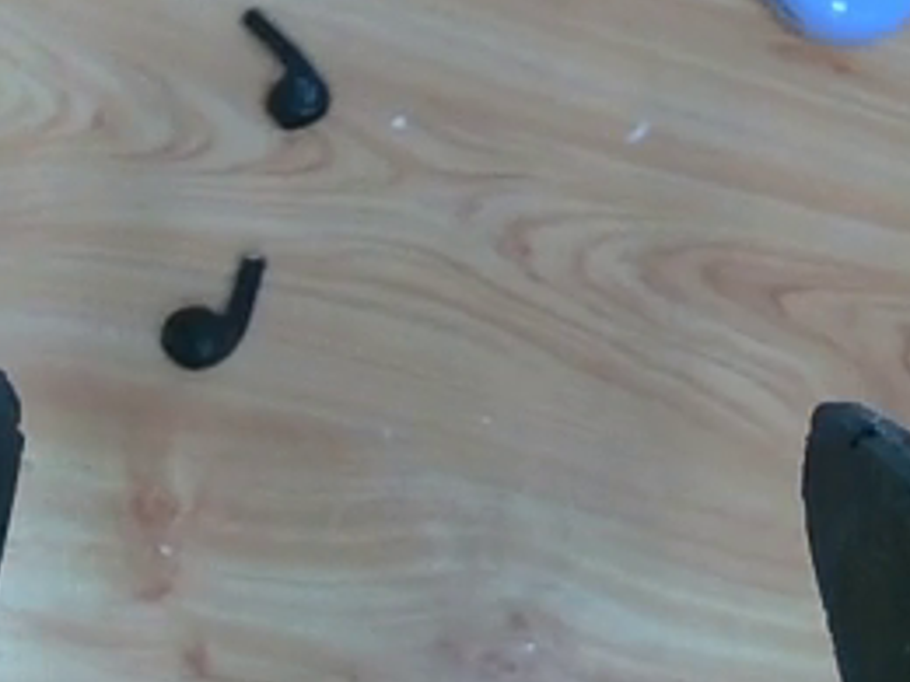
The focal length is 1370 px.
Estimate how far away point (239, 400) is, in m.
0.33
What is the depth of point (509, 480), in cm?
34.1
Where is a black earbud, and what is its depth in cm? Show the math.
Position in the image: (201, 337)
Edge pixels: (169, 359), (258, 291)
Apparent size = √((258 − 169)² + (359 − 291)²) = 112 px
True size ≈ 2.7 cm
Depth = focal length × true size ÷ apparent size = 1370 × 2.7 ÷ 112 = 33.0 cm
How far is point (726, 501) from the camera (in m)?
0.35
